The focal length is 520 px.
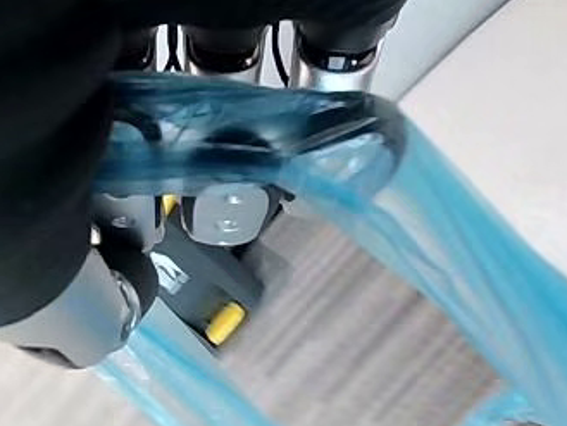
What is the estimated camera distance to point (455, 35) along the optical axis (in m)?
0.734

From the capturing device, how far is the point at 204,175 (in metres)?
0.104

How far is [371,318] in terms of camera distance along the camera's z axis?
3.354 feet

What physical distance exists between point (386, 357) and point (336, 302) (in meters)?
0.189

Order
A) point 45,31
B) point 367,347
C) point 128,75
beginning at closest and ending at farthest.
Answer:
point 45,31, point 128,75, point 367,347

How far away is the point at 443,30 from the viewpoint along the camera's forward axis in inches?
29.49

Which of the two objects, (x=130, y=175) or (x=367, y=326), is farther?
(x=367, y=326)

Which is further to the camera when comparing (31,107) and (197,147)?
(197,147)

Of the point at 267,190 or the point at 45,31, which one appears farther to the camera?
the point at 267,190

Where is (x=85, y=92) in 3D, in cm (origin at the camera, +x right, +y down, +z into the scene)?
(-2.2, -1.4, 5.6)

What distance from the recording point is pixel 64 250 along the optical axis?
0.228 ft

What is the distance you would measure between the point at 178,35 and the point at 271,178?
34 millimetres

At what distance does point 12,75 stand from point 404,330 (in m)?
0.964

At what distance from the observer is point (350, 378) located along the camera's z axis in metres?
0.954

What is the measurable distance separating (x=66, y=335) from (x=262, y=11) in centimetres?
6.1

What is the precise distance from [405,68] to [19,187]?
2.438 feet

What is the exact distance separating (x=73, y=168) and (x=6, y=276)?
0.017 metres

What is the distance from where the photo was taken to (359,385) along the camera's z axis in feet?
3.068

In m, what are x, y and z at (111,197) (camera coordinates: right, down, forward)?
(-0.036, -0.003, 0.103)

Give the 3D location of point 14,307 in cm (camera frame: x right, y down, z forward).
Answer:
(-3.8, 1.4, 7.0)

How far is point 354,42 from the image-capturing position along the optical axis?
0.095m

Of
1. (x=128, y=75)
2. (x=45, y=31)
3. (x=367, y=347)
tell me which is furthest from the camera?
(x=367, y=347)

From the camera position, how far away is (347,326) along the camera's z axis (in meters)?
1.043
